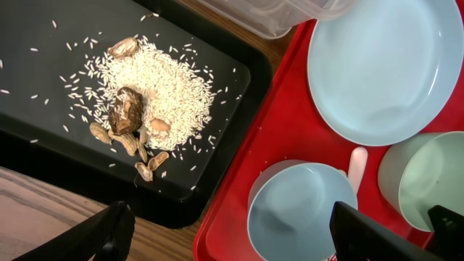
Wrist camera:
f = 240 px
Approach-axis distance from fingertips to the matte black tray @ [43, 109], please.
Answer:
Approx. 5.4in.
What lateral offset do the fingertips have to make up to be aligned with the food scraps @ [145, 101]?
Answer:
Just about 3.2in to the left.
How much approach distance remains between the fingertips and the food scraps @ [145, 101]?
Answer:
Approx. 5.6in.
Looking at this frame, should the TCP go left to align with the matte black tray @ [43, 109]? (yes/no)
Answer:
Yes.
